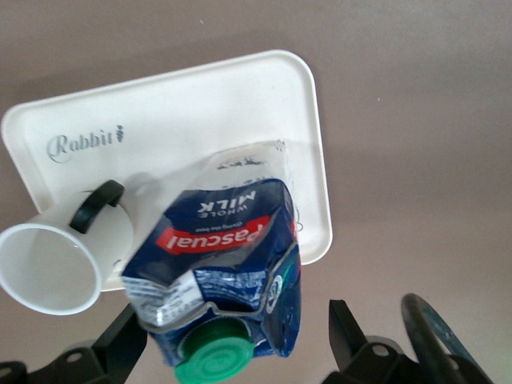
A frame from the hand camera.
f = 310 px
**Question:** In the camera on the hand, the dark blue milk carton at (x=227, y=269) is how much up or down from the gripper center line?
a) up by 3.9 centimetres
b) down by 3.9 centimetres
**Answer:** a)

